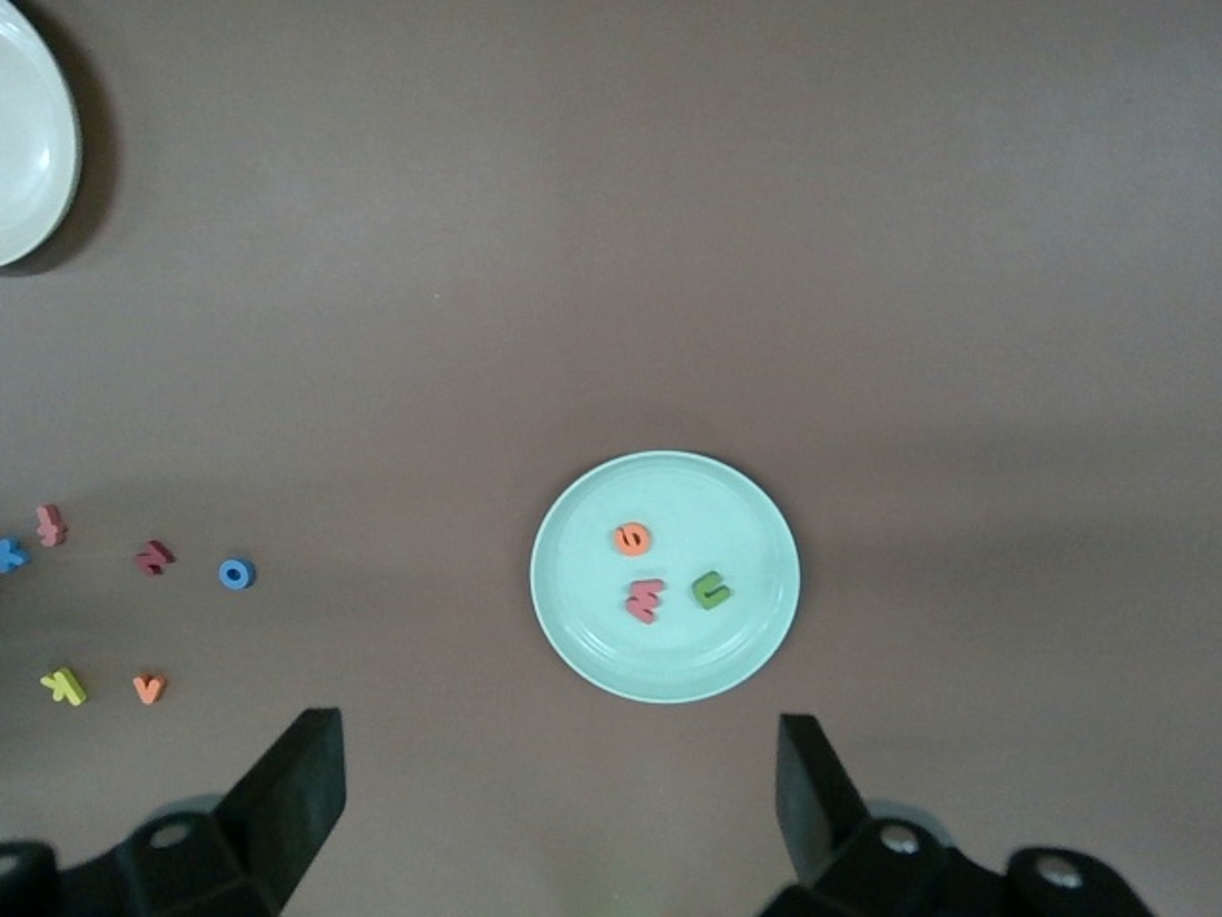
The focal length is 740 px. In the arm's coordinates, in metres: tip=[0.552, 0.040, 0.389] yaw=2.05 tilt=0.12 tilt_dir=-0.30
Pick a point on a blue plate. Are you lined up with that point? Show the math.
Blue plate: at (711, 524)
Spot straight below the gripper: (639, 437)
Gap right in the image: about 0.054 m
Gap up in the image: about -0.064 m
Image right, in the arm's axes = (cos(yaw), sin(yaw)) = (cos(2.05), sin(2.05)) = (-0.461, 0.887)
Image up, in the arm's axes = (-sin(yaw), cos(yaw)) = (-0.887, -0.461)
Move = gap right * image right + gap up * image up = 0.054 * (-0.461, 0.887) + (-0.064) * (-0.887, -0.461) = (0.032, 0.077) m
Target = tip + move = (0.552, 0.040) + (0.032, 0.077) = (0.584, 0.117) m
Distance to move = sqrt(0.032^2 + 0.077^2) = 0.083 m
Lined up (within 0.02 m)? 0.083 >= 0.02, so no
